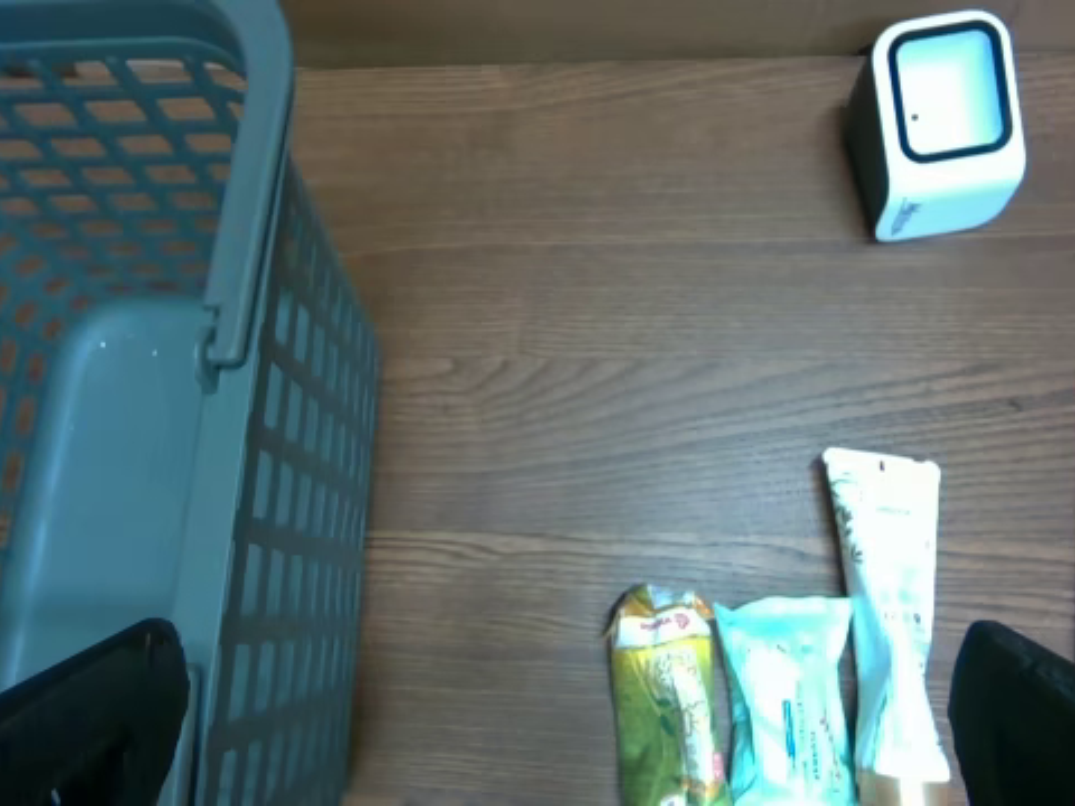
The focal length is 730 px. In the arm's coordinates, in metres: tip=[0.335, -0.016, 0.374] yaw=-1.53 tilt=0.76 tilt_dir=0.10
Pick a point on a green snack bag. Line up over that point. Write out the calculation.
Green snack bag: pixel (659, 630)
Going straight down, the gripper lands at: (583, 638)
Error right in the picture ≈ 0.044 m
Error up in the picture ≈ 0.005 m
Picture right, in the arm's axes = (cos(yaw), sin(yaw)) = (cos(-1.53), sin(-1.53)) = (0.041, -0.999)
Picture up, in the arm's axes = (-sin(yaw), cos(yaw)) = (0.999, 0.041)
Move = error right * picture right + error up * picture up = 0.044 * (0.041, -0.999) + 0.005 * (0.999, 0.041) = (0.007, -0.044) m
New position = tip + move = (0.335, -0.016) + (0.007, -0.044) = (0.342, -0.060) m
Distance to move = sqrt(0.007^2 + (-0.044)^2) = 0.045 m
Already lined up (within 0.02 m)? 0.045 >= 0.02, so no
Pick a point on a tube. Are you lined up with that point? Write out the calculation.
Tube: pixel (883, 484)
Going straight down, the gripper lands at: (583, 638)
Error right in the picture ≈ 0.187 m
Error up in the picture ≈ 0.093 m
Picture right, in the arm's axes = (cos(yaw), sin(yaw)) = (cos(-1.53), sin(-1.53)) = (0.041, -0.999)
Picture up, in the arm's axes = (-sin(yaw), cos(yaw)) = (0.999, 0.041)
Move = error right * picture right + error up * picture up = 0.187 * (0.041, -0.999) + 0.093 * (0.999, 0.041) = (0.101, -0.183) m
New position = tip + move = (0.335, -0.016) + (0.101, -0.183) = (0.436, -0.199) m
Distance to move = sqrt(0.101^2 + (-0.183)^2) = 0.209 m
Lined up (within 0.02 m)? 0.209 >= 0.02, so no
